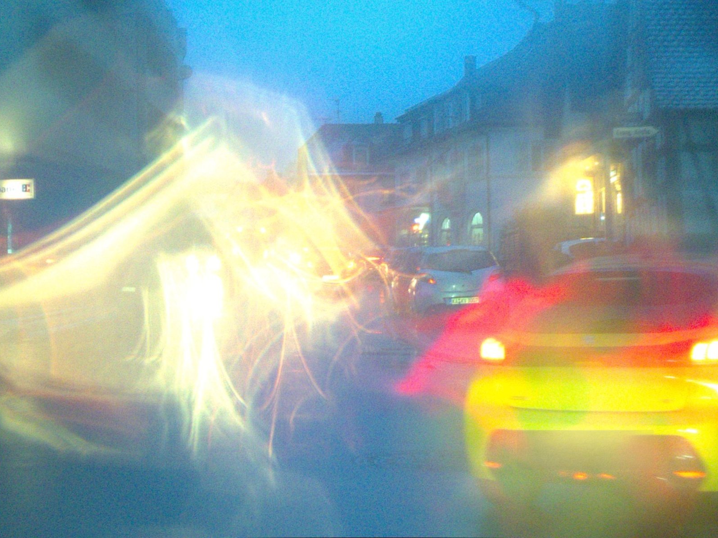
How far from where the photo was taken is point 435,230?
1062 inches

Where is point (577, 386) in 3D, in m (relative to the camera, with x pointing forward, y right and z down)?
(7.62, 1.08, 0.58)

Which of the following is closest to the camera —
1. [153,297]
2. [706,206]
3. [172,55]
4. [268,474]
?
[268,474]

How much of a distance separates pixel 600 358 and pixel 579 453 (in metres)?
0.48

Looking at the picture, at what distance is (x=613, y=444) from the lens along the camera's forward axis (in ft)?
24.6

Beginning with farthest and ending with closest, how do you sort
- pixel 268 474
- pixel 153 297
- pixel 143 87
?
pixel 143 87, pixel 153 297, pixel 268 474

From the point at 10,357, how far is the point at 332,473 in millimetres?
21732

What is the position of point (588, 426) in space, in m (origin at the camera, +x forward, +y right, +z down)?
(7.59, 1.13, 0.77)

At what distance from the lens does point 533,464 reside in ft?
25.0

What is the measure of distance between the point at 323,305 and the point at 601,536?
41.8 metres

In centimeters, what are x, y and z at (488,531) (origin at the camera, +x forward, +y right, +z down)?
(774, 65, 132)

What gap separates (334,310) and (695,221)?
71.7 feet

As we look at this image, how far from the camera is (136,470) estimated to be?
33.6 ft

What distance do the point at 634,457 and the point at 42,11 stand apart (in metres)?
30.6

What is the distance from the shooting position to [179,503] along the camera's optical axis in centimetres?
911

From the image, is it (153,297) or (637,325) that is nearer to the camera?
(637,325)

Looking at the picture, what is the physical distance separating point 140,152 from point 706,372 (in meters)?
43.3

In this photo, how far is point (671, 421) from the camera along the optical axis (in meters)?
7.47

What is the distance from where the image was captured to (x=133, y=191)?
5477cm

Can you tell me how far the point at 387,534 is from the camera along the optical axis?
8090 millimetres

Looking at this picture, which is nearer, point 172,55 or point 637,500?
point 637,500

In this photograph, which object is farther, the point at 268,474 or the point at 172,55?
the point at 172,55

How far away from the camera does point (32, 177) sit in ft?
120
